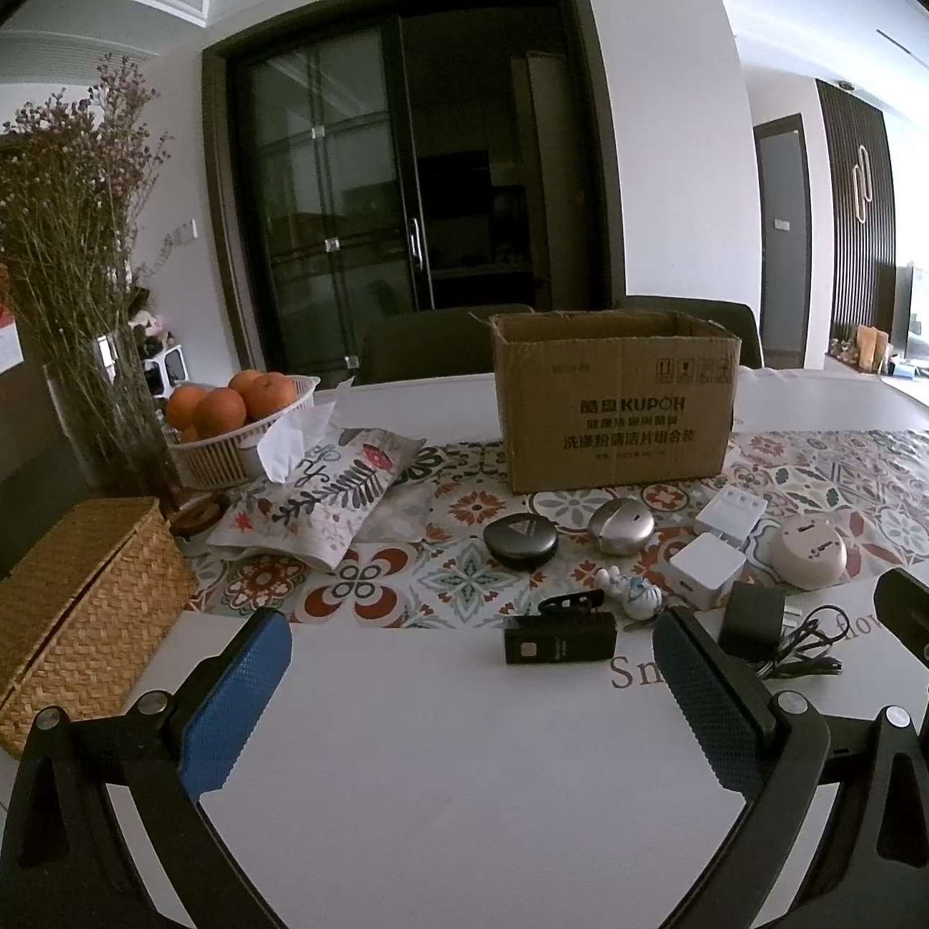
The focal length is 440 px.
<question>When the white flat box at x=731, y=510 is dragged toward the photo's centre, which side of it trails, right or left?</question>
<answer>right</answer>
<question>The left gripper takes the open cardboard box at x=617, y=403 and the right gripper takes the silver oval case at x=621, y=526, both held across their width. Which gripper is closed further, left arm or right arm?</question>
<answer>right arm</answer>
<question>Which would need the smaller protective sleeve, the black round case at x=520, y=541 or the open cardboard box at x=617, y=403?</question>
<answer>the black round case</answer>
